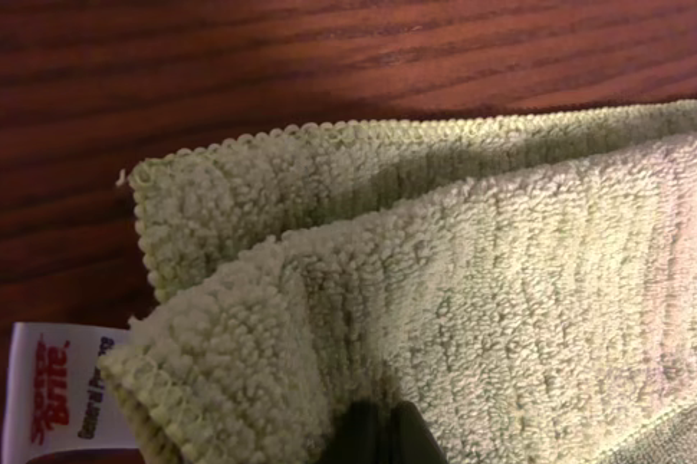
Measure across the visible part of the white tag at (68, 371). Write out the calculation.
True size ≈ 2.1 cm
Edges: (68, 325), (68, 450)
Size in pixels = 450 - 325 = 125 px
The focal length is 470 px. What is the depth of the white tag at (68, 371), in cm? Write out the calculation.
Distance from the camera = focal length * true size / size in pixels = 470 * 2.1 / 125 = 7.9 cm
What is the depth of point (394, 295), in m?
0.088
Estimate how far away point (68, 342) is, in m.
0.077
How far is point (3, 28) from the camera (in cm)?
7.5
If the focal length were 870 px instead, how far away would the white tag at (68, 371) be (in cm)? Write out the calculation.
Distance from the camera = focal length * true size / size in pixels = 870 * 2.1 / 125 = 14.6 cm
